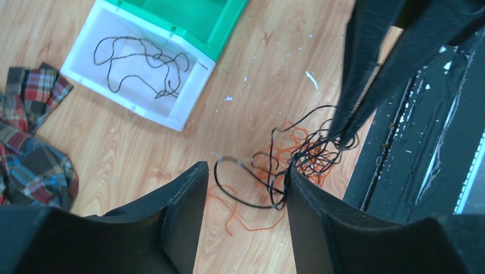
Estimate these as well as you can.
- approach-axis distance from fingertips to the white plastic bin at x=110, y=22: 11.3 inches
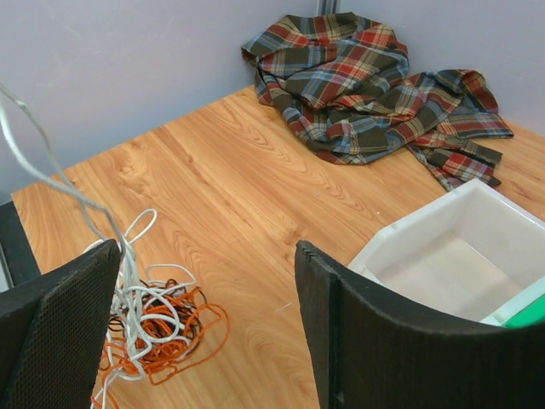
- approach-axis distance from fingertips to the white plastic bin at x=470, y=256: 5.6 inches
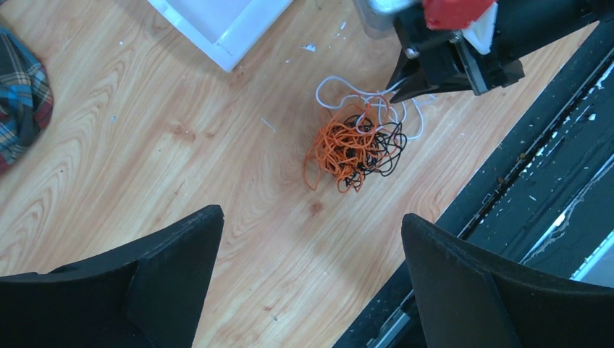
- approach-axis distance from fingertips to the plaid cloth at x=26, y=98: 7.4 inches
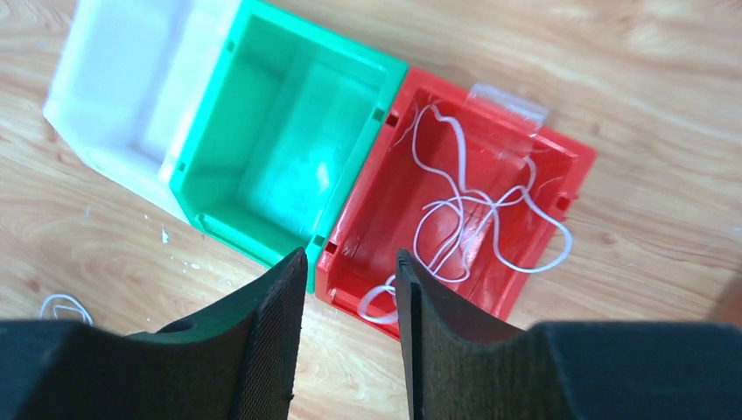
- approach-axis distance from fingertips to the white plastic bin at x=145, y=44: 9.2 inches
